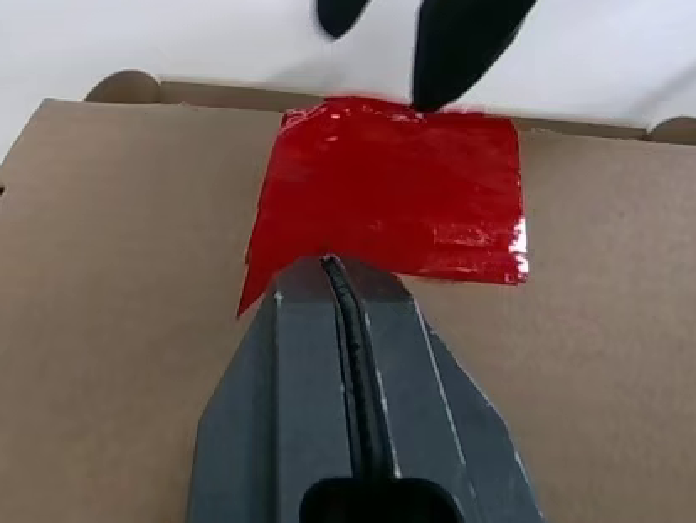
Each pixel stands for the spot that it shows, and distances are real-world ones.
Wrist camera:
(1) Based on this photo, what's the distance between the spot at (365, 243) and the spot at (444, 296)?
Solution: 17 millimetres
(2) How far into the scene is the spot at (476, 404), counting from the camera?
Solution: 71 millimetres
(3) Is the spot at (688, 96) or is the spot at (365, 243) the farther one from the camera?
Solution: the spot at (688, 96)
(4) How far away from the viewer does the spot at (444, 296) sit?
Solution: 117 millimetres
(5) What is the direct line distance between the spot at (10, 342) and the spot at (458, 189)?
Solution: 88 millimetres
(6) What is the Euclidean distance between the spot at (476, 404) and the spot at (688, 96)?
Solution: 180 millimetres
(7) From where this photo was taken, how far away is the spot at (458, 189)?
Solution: 133 millimetres
